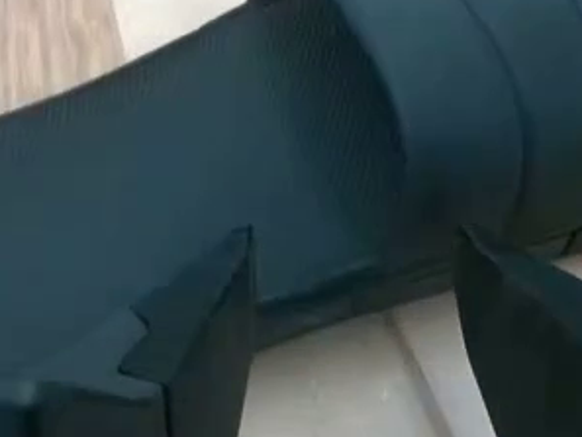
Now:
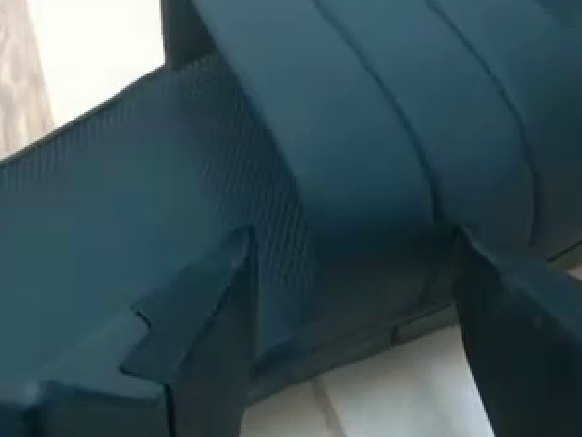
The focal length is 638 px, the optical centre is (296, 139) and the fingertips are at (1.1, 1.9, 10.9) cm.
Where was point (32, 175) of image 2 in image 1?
[115, 103]
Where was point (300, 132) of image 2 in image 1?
[402, 60]
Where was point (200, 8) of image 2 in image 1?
out of view
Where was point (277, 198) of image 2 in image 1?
[360, 132]
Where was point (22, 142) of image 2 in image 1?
[97, 74]
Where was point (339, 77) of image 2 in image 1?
[439, 13]
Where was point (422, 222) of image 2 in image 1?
[511, 162]
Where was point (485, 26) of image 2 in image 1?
out of view
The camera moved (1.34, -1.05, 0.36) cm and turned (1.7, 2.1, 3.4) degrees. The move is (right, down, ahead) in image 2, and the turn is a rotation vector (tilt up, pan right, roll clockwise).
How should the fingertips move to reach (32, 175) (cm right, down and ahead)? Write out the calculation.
Same point in image 1: (115, 103)
Lens distortion: small
With the camera's turn undone = (115, 103) rotated by (-1.7, -2.1, -3.4) degrees = (88, 133)
Parallax in x = 88 - 32 = 56 px
Pixels from centre = 88 - 296 = -208 px
Depth = (focal length * move right - pixels from centre * move ahead) / parallax = (638 * 1.34 - (-208) * 0.36) / 56 = (854.92 - (-74.88)) / 56 = 929.8 / 56 = 16.6 cm
Right of the camera = (x - centre x) * depth / focal length = (32 - 296) * 16.6 / 638 = -6.9 cm
Down from the camera = (y - centre y) * depth / focal length = (175 - 139) * 16.6 / 638 = 0.9 cm
From the fingertips = (right, down, depth) - fingertips = (-6.9, 0.9, 16.6) - (1.1, 1.9, 10.9) = (-8.0, -1.0, 5.7) cm
Between the fingers? no
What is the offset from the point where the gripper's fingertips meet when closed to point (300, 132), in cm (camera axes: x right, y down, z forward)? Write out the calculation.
Same point in image 1: (402, 60)
Lens distortion: small
With the camera's turn undone = (402, 60) rotated by (-1.7, -2.1, -3.4) degrees = (374, 74)
Parallax in x = 374 - 300 = 74 px
Pixels from centre = 374 - 296 = 78 px
Depth = (focal length * move right - pixels from centre * move ahead) / parallax = (638 * 1.34 - 78 * 0.36) / 74 = (854.92 - 28.08) / 74 = 826.84 / 74 = 11.2 cm
Right of the camera = (x - centre x) * depth / focal length = (300 - 296) * 11.2 / 638 = 0.1 cm
Down from the camera = (y - centre y) * depth / focal length = (132 - 139) * 11.2 / 638 = -0.1 cm
From the fingertips = (right, down, depth) - fingertips = (0.1, -0.1, 11.2) - (1.1, 1.9, 10.9) = (-1.0, -2.0, 0.3) cm
Between the fingers? maybe
